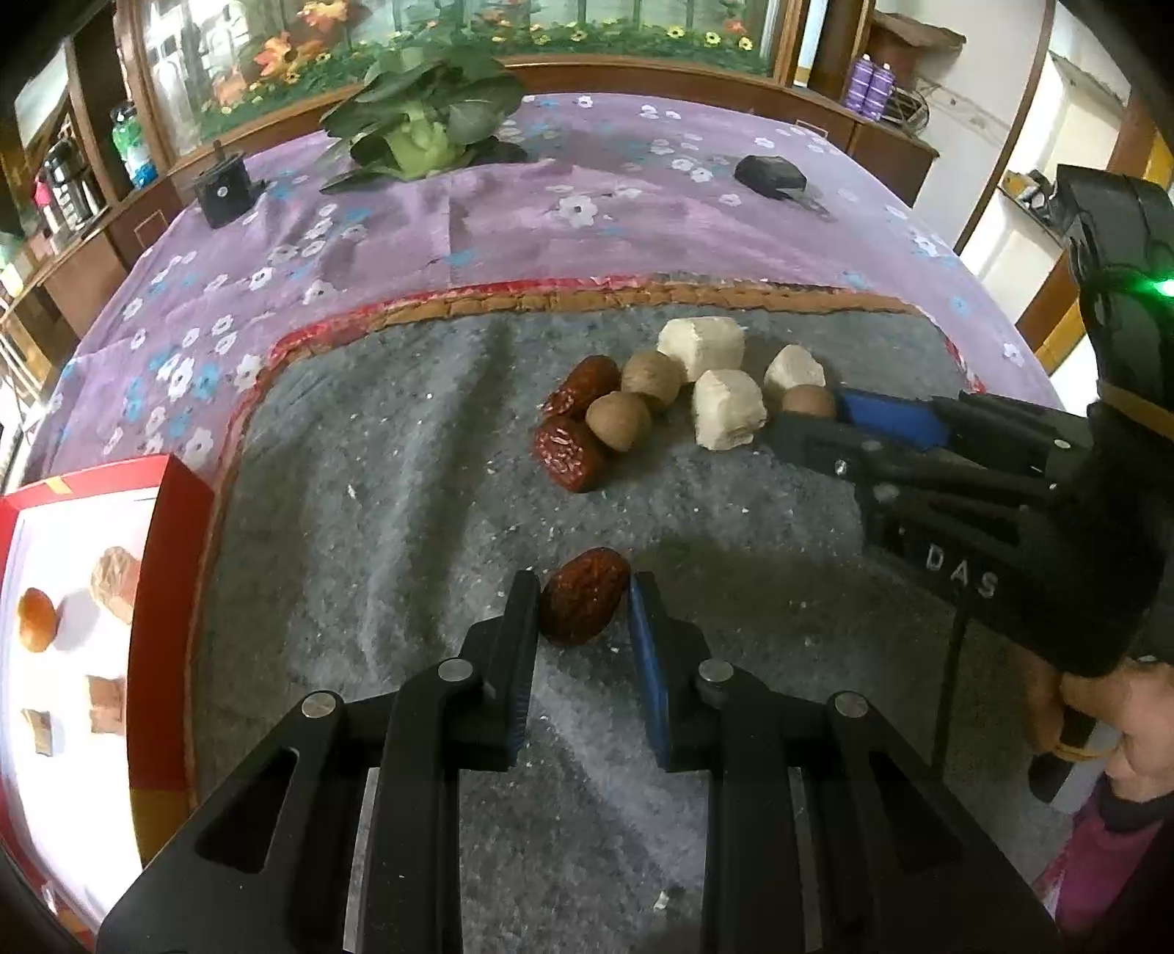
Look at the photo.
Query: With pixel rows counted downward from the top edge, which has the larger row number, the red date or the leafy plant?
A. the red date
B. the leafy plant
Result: A
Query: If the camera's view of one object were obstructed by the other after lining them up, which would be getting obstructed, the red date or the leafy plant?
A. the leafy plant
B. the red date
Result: A
